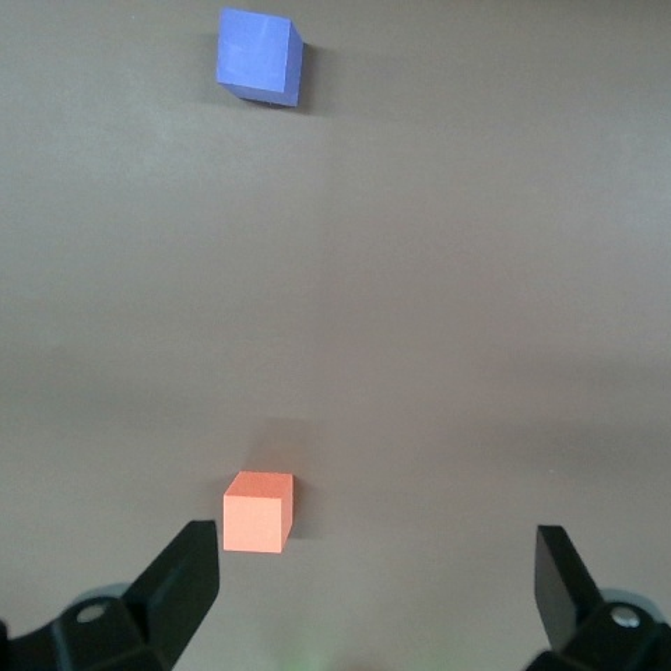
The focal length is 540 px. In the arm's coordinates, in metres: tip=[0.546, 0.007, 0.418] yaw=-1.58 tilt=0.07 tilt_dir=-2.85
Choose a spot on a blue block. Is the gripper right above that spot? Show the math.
Blue block: pixel (260, 45)
Going straight down, the gripper lands at: (394, 320)
Gap right in the image ≈ -0.110 m
Gap up in the image ≈ 0.252 m
Image right, in the arm's axes = (cos(yaw), sin(yaw)) = (cos(-1.58), sin(-1.58)) = (-0.009, -1.000)
Image up, in the arm's axes = (-sin(yaw), cos(yaw)) = (1.000, -0.009)
Move = gap right * image right + gap up * image up = -0.110 * (-0.009, -1.000) + 0.252 * (1.000, -0.009) = (0.253, 0.108) m
Goal = tip + move = (0.546, 0.007) + (0.253, 0.108) = (0.799, 0.115) m
Length of the move = sqrt(0.253^2 + 0.108^2) = 0.275 m
Lined up (within 0.02 m)? 0.275 >= 0.02, so no
